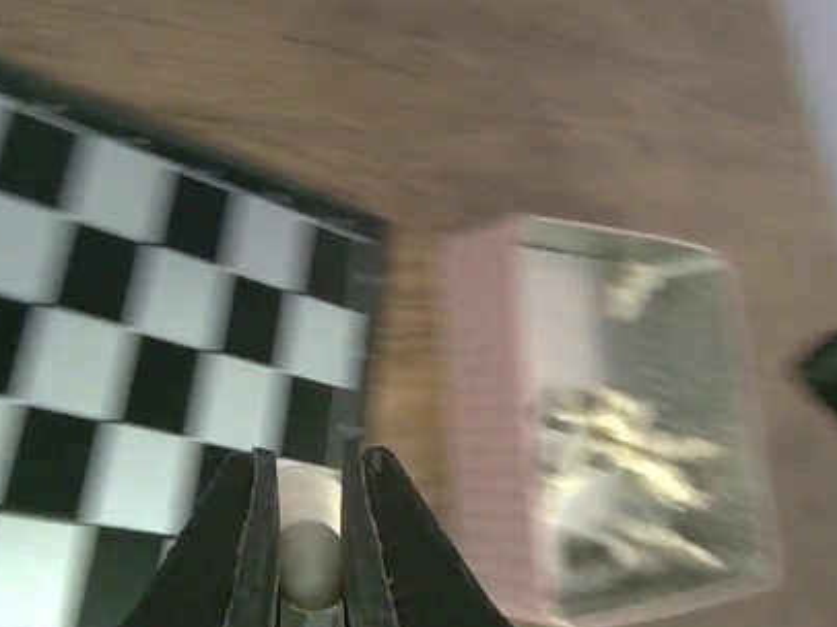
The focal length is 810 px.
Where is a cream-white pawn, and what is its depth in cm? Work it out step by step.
Position in the image: (310, 493)
Opposite edges: (310, 469), (310, 611)
Apparent span = 611 - 469 = 142 px
Physical span: about 1.7 cm
Depth = focal length * physical span / apparent span = 810 * 1.7 / 142 = 9.7 cm
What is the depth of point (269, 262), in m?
0.32
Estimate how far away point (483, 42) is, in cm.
45.2
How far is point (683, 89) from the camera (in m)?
0.56
